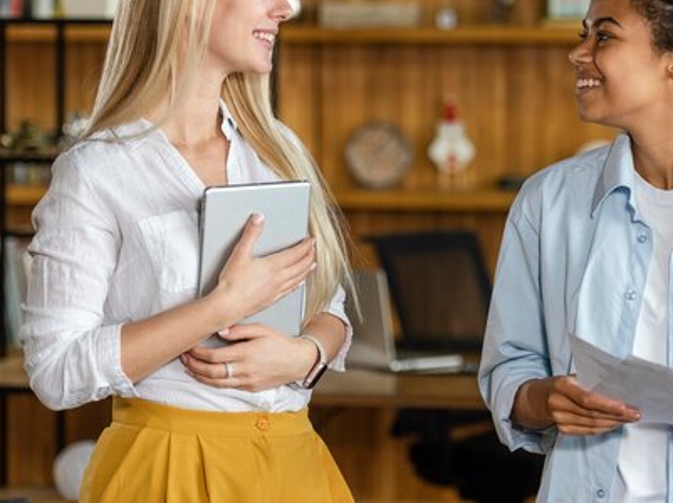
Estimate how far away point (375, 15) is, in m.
4.973
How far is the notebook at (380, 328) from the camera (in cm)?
392.4
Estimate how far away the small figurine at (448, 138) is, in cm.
503.1
